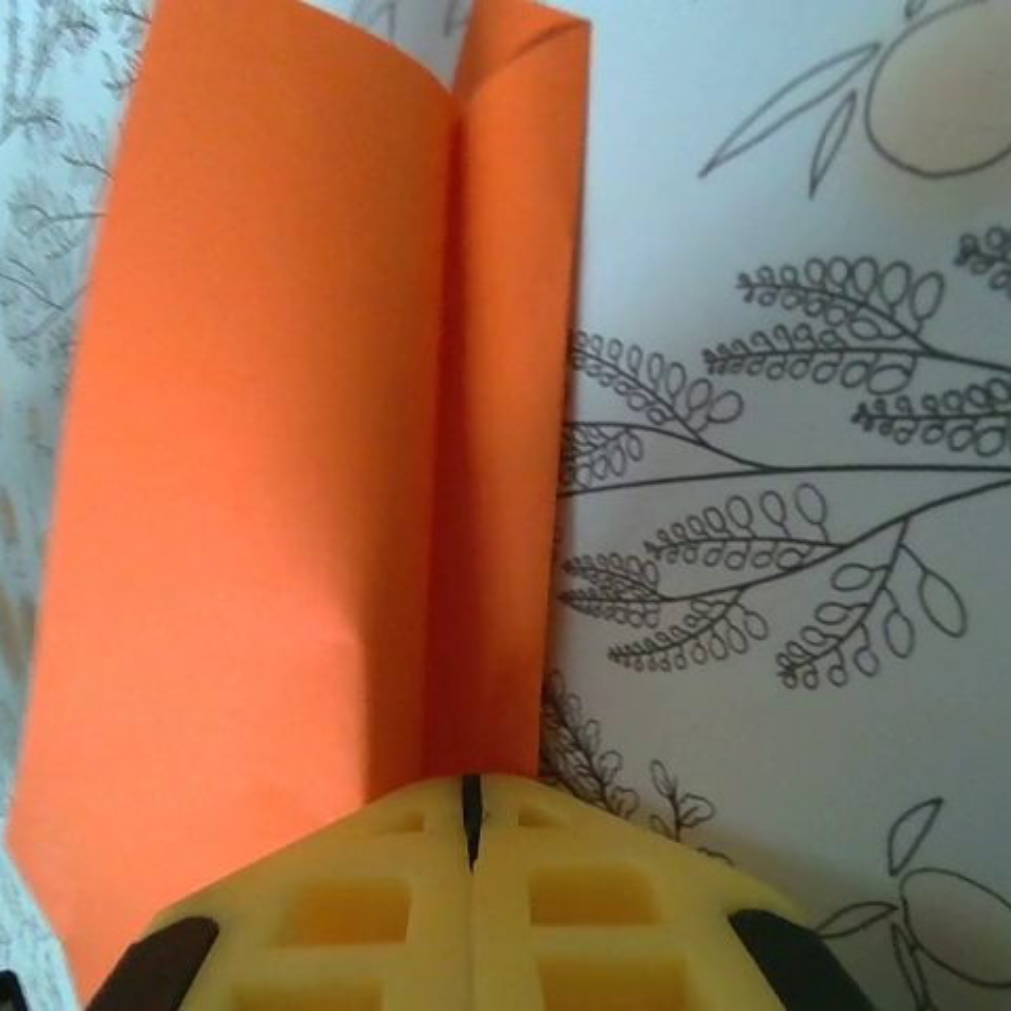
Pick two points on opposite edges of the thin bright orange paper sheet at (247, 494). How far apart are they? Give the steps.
Real span ≈ 5.1 cm
Endpoints: (59, 480), (553, 519)
Apparent span = √((553 - 59)² + (519 - 480)²) = 496 px
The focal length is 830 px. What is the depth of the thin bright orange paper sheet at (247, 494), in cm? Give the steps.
Distance = focal length · real span / apparent span = 830 · 5.1 / 496 = 8.5 cm
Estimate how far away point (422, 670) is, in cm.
9.0
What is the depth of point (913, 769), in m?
0.063
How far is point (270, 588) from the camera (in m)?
0.081
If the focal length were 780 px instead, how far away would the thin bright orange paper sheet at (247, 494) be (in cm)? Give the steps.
Distance = focal length · real span / apparent span = 780 · 5.1 / 496 = 8.0 cm
